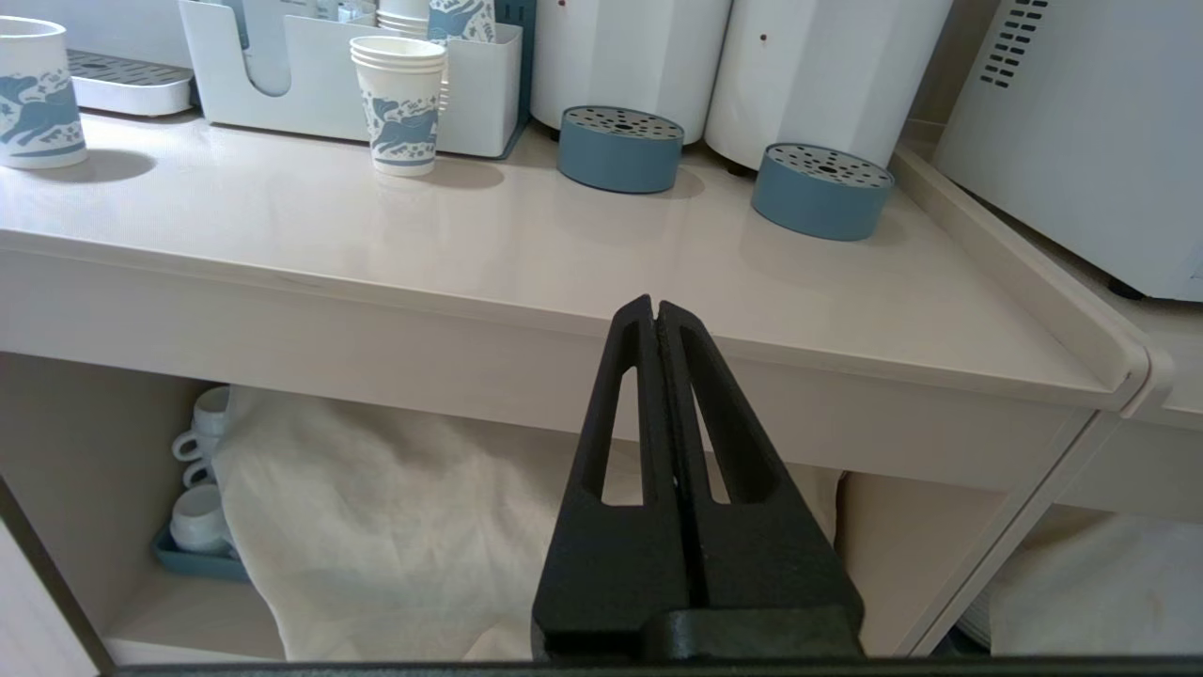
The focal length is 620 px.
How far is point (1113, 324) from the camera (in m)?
0.40
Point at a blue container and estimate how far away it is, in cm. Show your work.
Position in the image: (820, 196)
Endpoints: (759, 175), (883, 209)
Size in the image = sqrt((883 - 759)^2 + (209 - 175)^2) = 129 px
Actual size: about 11.2 cm
Distance = focal length * actual size / size in the image = 620 * 11.2 / 129 = 53.8 cm
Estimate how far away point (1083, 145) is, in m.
0.56
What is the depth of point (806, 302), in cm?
43.5
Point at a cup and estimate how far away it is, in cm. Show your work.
Position in the image: (398, 62)
Endpoints: (398, 38), (398, 175)
Size in the image = 175 - 38 = 137 px
Actual size: about 10.8 cm
Distance = focal length * actual size / size in the image = 620 * 10.8 / 137 = 48.9 cm
